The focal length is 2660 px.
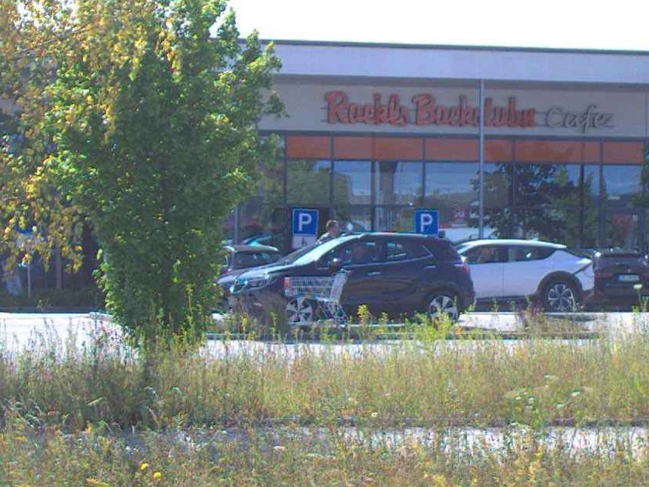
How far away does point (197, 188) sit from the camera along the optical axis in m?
27.0

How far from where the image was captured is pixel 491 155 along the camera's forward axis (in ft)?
233

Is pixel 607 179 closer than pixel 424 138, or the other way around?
pixel 424 138

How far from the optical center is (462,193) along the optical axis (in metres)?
64.3

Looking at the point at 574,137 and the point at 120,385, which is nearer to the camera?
the point at 120,385

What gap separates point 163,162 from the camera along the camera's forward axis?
26.6 meters

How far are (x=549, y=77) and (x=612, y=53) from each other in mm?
1710

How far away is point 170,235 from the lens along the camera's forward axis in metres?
27.0

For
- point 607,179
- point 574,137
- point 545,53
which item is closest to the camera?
point 545,53

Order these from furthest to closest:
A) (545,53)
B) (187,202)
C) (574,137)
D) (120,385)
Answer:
(574,137) > (545,53) > (187,202) > (120,385)

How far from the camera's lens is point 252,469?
14.9 meters

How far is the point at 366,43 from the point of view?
214 ft

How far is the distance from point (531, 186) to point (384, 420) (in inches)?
2416

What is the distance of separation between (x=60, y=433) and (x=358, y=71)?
165 ft

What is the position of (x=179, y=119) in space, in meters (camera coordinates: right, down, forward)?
(-1.43, -1.22, 26.24)

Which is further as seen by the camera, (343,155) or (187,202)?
(343,155)

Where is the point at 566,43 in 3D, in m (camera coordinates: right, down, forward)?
(6.07, -4.97, 66.84)

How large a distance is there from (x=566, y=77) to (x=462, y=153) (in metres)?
4.82

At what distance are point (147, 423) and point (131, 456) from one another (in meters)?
0.34

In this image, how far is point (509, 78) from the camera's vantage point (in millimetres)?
66652

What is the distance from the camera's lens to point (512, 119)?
71141mm

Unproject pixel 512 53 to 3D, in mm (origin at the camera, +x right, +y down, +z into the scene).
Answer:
(4687, -4719, 66469)

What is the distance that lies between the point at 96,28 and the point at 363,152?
48586mm
